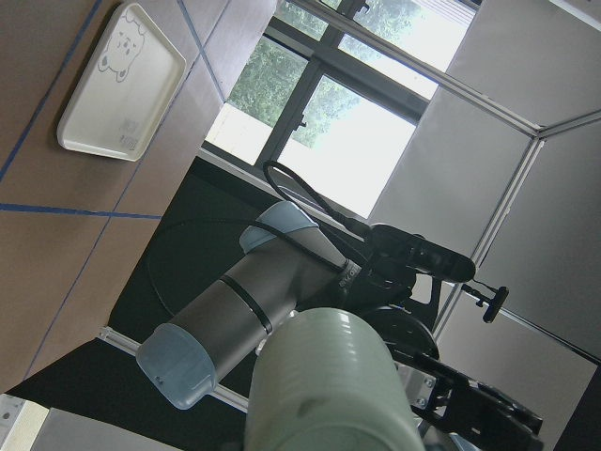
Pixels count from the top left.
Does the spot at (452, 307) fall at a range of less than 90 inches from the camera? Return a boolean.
true
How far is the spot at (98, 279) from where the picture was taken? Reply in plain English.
Measured from the camera, the spot at (98, 279) is 41.1 inches away.
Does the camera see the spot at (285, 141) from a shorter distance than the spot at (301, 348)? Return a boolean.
false
